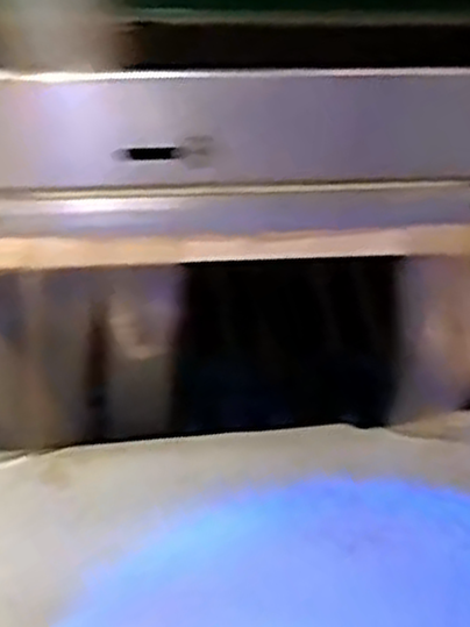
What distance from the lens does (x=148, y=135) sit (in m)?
0.919

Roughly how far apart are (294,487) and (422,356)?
0.486 ft

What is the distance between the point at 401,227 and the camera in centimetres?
60.2

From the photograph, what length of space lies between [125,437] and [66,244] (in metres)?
0.212

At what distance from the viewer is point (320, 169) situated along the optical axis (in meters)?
0.940

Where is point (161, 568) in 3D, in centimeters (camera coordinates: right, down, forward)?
(-5.2, 17.7, 62.3)

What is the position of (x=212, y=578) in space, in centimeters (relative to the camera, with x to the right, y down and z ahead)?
(-1.6, 18.6, 62.7)

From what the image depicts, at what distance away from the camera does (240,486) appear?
0.678 metres

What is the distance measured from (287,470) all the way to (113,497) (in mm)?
136

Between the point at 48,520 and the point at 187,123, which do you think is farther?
the point at 187,123

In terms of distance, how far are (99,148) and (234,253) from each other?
35.4cm

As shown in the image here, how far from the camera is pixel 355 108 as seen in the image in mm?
909

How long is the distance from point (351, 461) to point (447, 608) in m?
0.134

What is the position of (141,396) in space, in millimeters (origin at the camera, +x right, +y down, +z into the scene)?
(-74, 66, 727)

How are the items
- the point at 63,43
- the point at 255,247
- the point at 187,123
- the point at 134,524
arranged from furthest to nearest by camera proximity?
the point at 187,123, the point at 134,524, the point at 255,247, the point at 63,43

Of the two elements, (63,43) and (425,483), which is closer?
(63,43)

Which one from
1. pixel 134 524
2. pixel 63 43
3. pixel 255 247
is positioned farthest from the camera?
pixel 134 524

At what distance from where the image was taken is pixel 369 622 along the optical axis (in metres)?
0.629

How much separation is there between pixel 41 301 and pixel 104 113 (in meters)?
0.342

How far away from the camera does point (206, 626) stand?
2.003 feet

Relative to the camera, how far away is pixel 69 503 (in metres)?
0.699

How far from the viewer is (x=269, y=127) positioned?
0.931 metres

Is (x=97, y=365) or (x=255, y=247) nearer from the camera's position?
(x=255, y=247)
